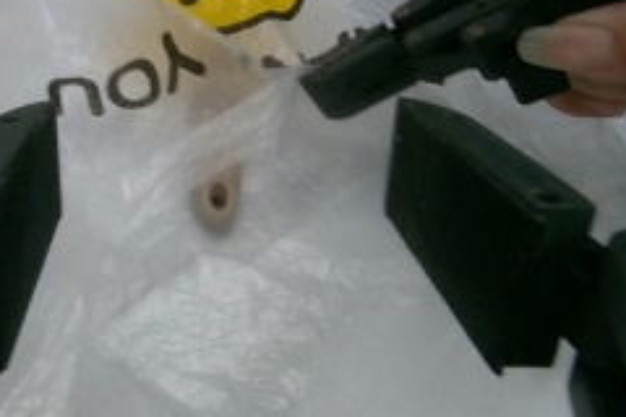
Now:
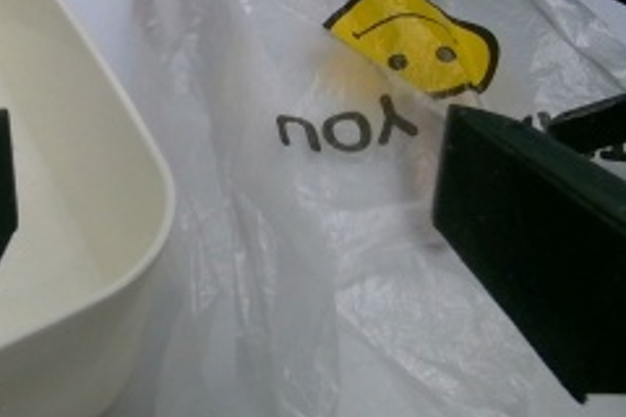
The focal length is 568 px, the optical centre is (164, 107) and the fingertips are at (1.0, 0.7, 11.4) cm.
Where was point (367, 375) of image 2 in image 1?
[120, 406]
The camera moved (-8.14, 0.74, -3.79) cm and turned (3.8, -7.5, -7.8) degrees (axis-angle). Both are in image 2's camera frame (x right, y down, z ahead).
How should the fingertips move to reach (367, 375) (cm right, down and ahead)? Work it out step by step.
Same point in image 1: (120, 406)
Lens distortion: small
With the camera's turn undone = (120, 406) rotated by (-3.8, 7.5, 7.8) degrees = (150, 450)
Disparity in x = 150 − 367 = -217 px
Pixels from centre = 150 − 164 = -14 px
Depth = (focal length × move right − pixels from centre × move ahead) ÷ disparity = (568 × (-8.14) − (-14) × (-3.79)) ÷ (-217) = (-4623.52 − 53.06) ÷ (-217) = -4676.58 ÷ (-217) = 21.6 cm
Right of the camera ≈ 7.7 cm
Down from the camera ≈ 10.3 cm
From the fingertips = (right, down, depth) − fingertips = (7.7, 10.3, 21.6) − (1.0, 0.7, 11.4) = (6.7, 9.6, 10.2) cm
Would closing now pinch that exact spot? no
